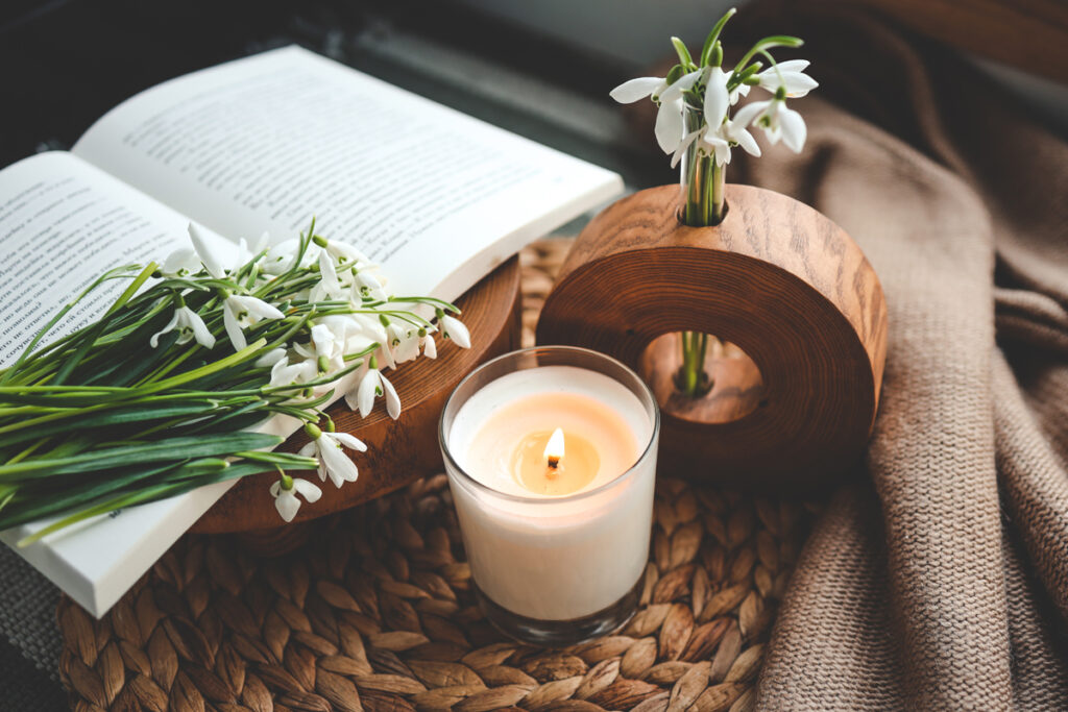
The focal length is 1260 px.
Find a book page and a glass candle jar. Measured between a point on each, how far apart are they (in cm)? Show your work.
Book page: pixel (343, 167), depth: about 52.5 cm
Glass candle jar: pixel (552, 490), depth: about 43.7 cm
Offset across the image: about 15.2 cm
Depth offset = 52.5 - 43.7 = 8.8 cm
Straight-line distance = sqrt(offset across the image^2 + depth offset^2) = sqrt(15.2^2 + 8.8^2) = 17.6 cm
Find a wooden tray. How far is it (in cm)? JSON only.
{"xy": [380, 431], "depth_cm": 44.6}
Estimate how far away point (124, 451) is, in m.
0.405
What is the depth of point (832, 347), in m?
0.457
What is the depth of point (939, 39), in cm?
66.0
